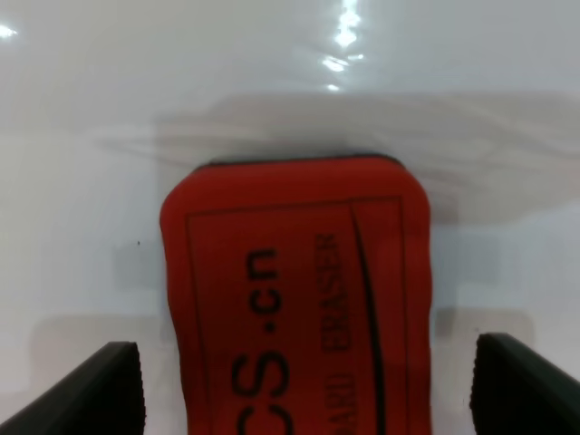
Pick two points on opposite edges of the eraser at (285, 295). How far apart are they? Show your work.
Real size ≈ 5.7 cm
Endpoints: (168, 295), (430, 295)
Apparent size = 430 - 168 = 262 px
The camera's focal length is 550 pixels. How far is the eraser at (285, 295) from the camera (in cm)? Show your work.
Depth = focal length * real size / apparent size = 550 * 5.7 / 262 = 12.0 cm
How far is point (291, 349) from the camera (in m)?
0.12
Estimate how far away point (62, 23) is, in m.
0.13
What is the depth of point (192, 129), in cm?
13.3
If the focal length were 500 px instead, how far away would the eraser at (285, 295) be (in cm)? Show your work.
Depth = focal length * real size / apparent size = 500 * 5.7 / 262 = 10.9 cm
